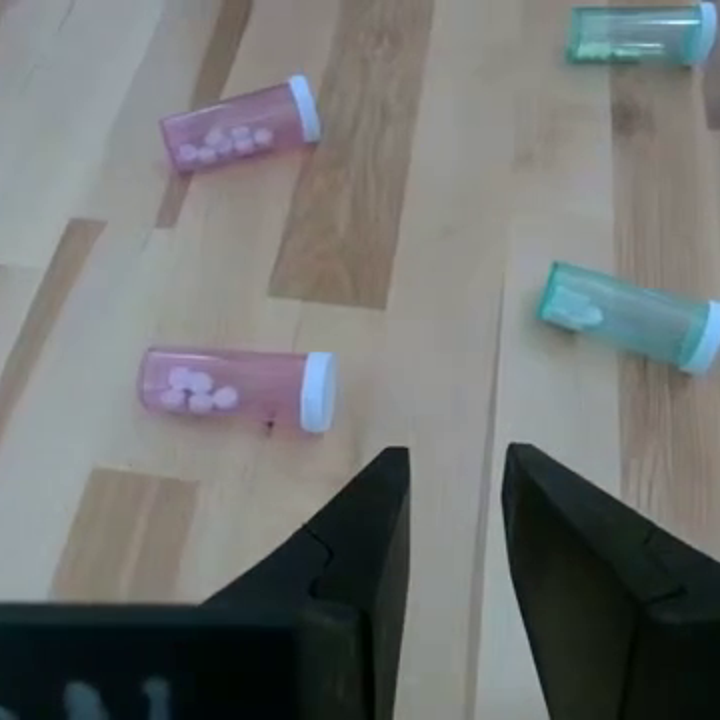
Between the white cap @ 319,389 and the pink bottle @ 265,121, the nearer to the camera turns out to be the white cap.
